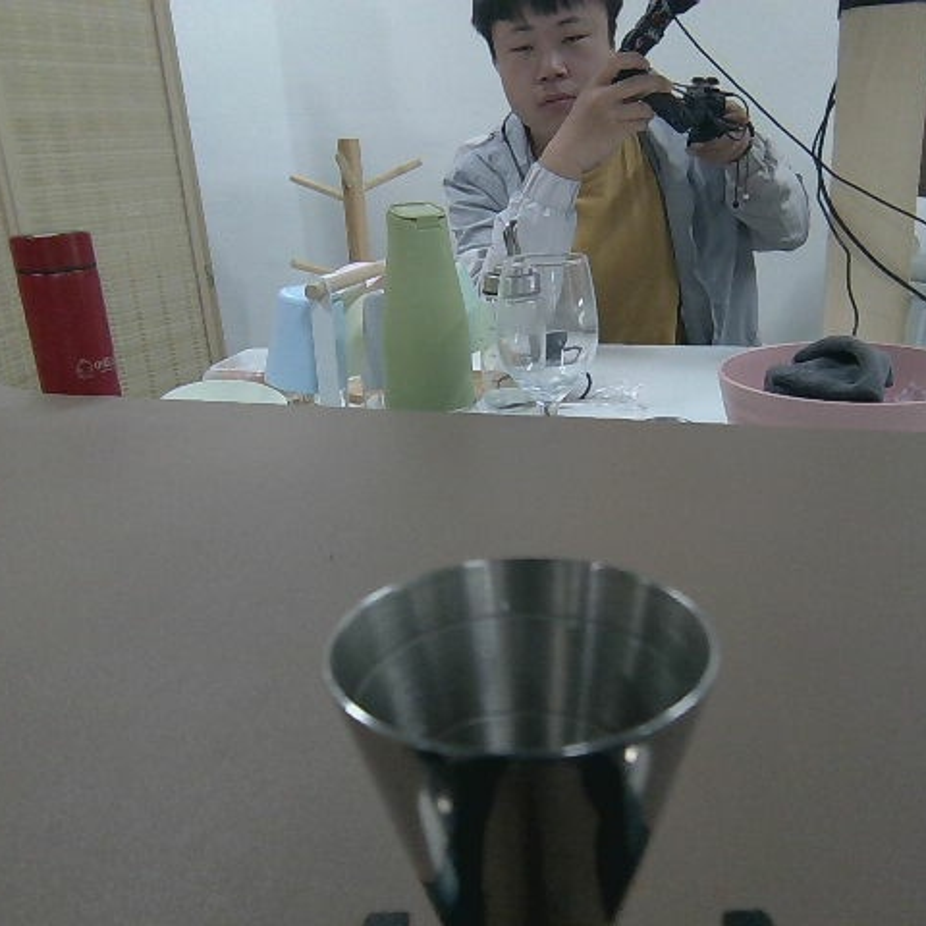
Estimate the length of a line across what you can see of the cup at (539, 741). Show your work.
Real size ~ 3.8 cm
Edge pixels: (355, 741), (689, 741)
Apparent size = 689 - 355 = 334 px
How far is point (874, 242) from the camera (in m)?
1.04
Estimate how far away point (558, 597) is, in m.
0.13
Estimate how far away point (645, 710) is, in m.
0.12
